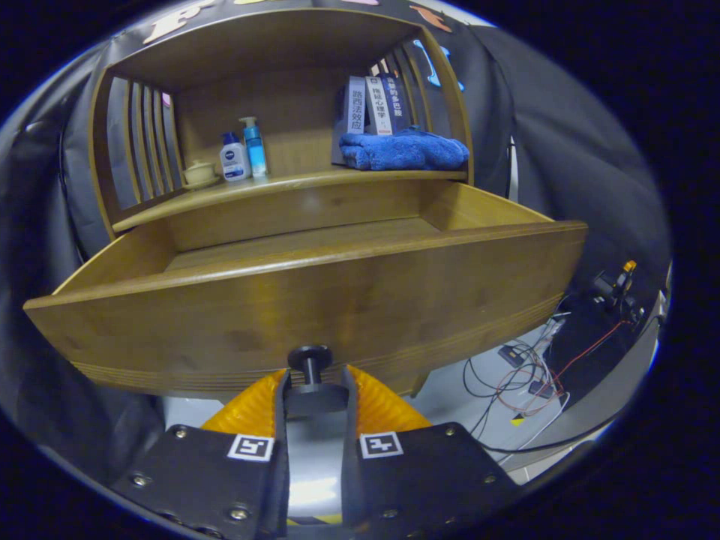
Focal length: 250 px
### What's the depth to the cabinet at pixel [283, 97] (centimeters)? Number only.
45.5

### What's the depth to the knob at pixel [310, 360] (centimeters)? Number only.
13.3

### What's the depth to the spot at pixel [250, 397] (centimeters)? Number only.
9.1

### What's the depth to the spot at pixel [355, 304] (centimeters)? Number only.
13.1

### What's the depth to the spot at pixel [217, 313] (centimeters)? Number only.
11.3

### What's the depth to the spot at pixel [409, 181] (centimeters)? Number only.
42.4

